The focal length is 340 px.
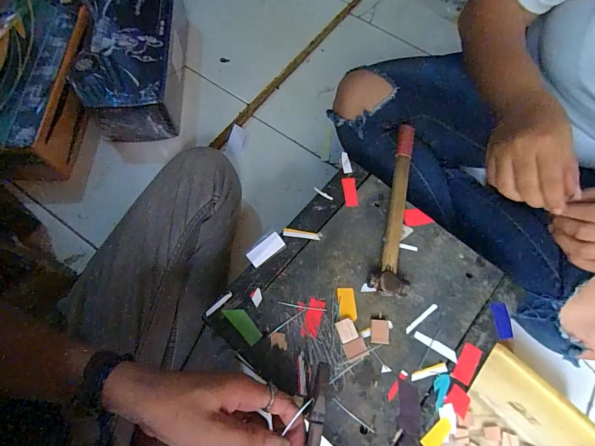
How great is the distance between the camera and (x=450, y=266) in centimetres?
41.3

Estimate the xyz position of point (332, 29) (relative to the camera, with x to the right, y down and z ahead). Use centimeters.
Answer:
(8.4, -46.1, 80.2)

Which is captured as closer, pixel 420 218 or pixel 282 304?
pixel 282 304

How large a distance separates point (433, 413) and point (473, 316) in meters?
0.117

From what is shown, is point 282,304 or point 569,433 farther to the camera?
point 569,433

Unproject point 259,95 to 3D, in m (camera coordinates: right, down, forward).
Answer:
(-0.082, -0.275, 0.727)

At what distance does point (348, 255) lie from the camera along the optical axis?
1.348 ft

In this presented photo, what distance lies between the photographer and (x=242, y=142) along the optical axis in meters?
0.692

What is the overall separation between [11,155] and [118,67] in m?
0.223

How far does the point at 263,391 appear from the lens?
30.1 centimetres

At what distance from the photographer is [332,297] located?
1.290 ft

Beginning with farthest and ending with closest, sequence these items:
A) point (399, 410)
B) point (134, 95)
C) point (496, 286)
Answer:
point (134, 95), point (496, 286), point (399, 410)

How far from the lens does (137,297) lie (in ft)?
1.493

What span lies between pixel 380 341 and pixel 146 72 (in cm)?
56.6

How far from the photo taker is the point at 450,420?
0.352m

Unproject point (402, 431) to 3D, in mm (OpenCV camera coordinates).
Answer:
(107, 214, 346)

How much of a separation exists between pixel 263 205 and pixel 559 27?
0.509 meters

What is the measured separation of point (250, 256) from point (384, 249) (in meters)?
0.160

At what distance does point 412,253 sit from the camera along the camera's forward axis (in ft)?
1.368

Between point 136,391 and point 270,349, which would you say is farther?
point 270,349

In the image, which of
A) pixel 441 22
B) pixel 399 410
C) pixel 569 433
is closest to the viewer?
pixel 399 410

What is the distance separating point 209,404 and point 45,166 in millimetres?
518

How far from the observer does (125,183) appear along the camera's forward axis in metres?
0.625
